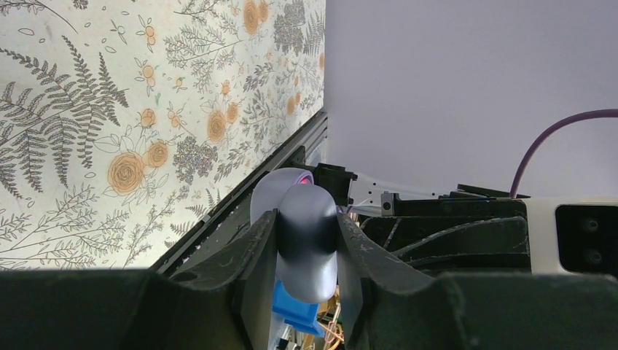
Which one's further back, the spot at pixel (203,63) or the spot at pixel (436,48)? the spot at pixel (436,48)
Which sits in front relative to the camera, the spot at pixel (594,149) or the spot at pixel (452,254)? the spot at pixel (452,254)
Please report the distance between the lens and the spot at pixel (100,63). approximately 25.2 cm
how far between the spot at pixel (594,149) and the spot at pixel (203,63) approximately 88.4 cm
how far away is the spot at pixel (40,148) from the camera in this shot approximately 22.1 cm
Distance of the spot at pixel (449,128) from the lens? approximately 82.4 cm
